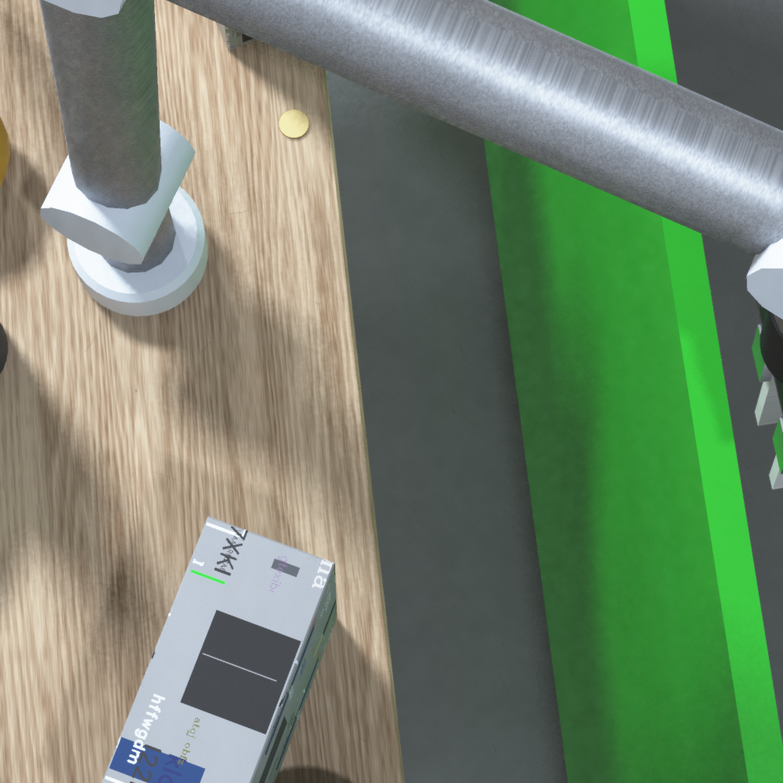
Query: Let me check the distance from the point at column 120, row 252 to the coin @ column 294, row 124.
A: 84 mm
B: 183 mm
Result: B: 183 mm
Query: Distance from camera: which is greater, the point at column 732, row 345 or the coin @ column 294, row 124?
A: the coin @ column 294, row 124
B: the point at column 732, row 345
Result: B: the point at column 732, row 345
Query: What's the camera depth reading for the point at column 763, row 37?
A: 1859 mm
B: 990 mm
C: 527 mm
D: 3490 mm
Result: A: 1859 mm
Query: Tell which is farther away: the point at column 120, row 252 or the point at column 584, row 191.
A: the point at column 120, row 252
B: the point at column 584, row 191
Result: B: the point at column 584, row 191
Query: Ranking the point at column 766, row 244 and the point at column 625, row 207 by distance from the camera, which comes out farther?
A: the point at column 625, row 207
B: the point at column 766, row 244
Result: A: the point at column 625, row 207
